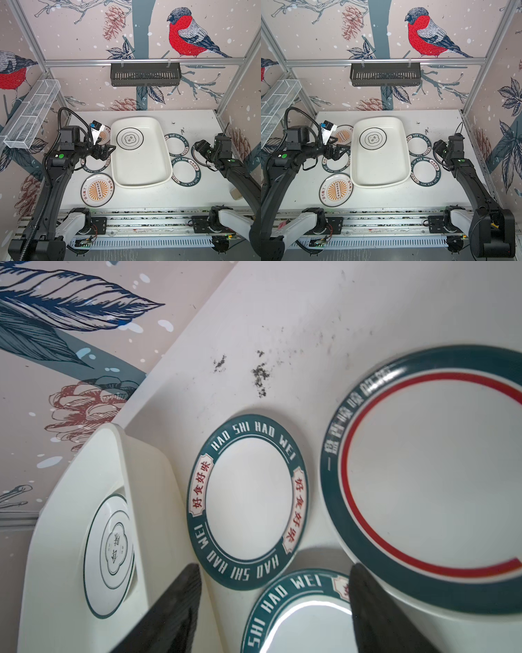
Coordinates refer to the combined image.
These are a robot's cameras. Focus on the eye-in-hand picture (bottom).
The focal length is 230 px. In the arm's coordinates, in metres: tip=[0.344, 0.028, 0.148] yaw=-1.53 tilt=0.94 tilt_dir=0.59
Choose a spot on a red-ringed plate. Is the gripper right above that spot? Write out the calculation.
Red-ringed plate: pixel (454, 474)
Where the gripper would land: (359, 544)
Error right in the image ≈ 0.071 m
Error up in the image ≈ 0.049 m
Image right, in the arm's axes = (cos(yaw), sin(yaw)) = (cos(-1.53), sin(-1.53)) = (0.041, -0.999)
Image up, in the arm's axes = (-sin(yaw), cos(yaw)) = (0.999, 0.041)
Move = error right * image right + error up * image up = 0.071 * (0.041, -0.999) + 0.049 * (0.999, 0.041) = (0.052, -0.069) m
Target = tip + move = (0.344, 0.028) + (0.052, -0.069) = (0.396, -0.041) m
Distance to move = sqrt(0.052^2 + (-0.069)^2) = 0.086 m
Lined up (within 0.02 m)? 0.086 >= 0.02, so no
